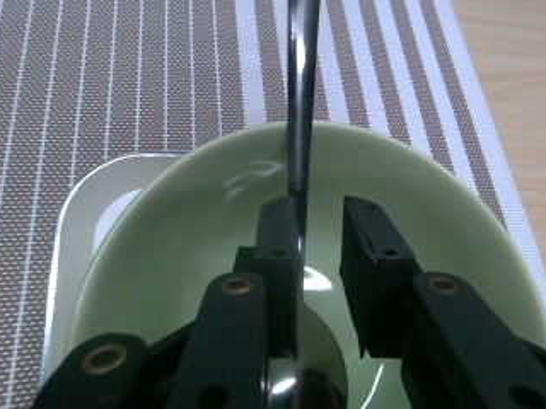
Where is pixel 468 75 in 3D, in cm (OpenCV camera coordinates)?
(12.3, -8.1, 22.8)

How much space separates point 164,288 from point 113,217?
0.210ft

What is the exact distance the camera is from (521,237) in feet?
0.633

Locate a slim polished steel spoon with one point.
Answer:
(302, 111)

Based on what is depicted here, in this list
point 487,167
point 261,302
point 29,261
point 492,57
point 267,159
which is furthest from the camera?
point 492,57

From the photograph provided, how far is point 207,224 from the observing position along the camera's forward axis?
0.119 m

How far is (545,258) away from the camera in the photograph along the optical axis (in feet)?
0.629

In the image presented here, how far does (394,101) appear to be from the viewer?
20.8cm

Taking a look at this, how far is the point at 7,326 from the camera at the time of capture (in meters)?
0.136

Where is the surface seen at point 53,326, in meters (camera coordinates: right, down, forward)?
(-0.077, 0.043, 0.132)

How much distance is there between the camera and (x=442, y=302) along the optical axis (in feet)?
0.212

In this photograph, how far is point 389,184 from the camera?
0.396ft

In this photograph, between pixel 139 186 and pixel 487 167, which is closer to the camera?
pixel 139 186

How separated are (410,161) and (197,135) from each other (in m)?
0.103

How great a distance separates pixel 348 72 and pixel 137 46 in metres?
0.114

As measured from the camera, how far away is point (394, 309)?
0.251 feet

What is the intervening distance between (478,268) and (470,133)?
12.4 cm

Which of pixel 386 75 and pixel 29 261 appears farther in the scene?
pixel 386 75

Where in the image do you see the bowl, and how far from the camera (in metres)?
(180, 230), 0.109 metres
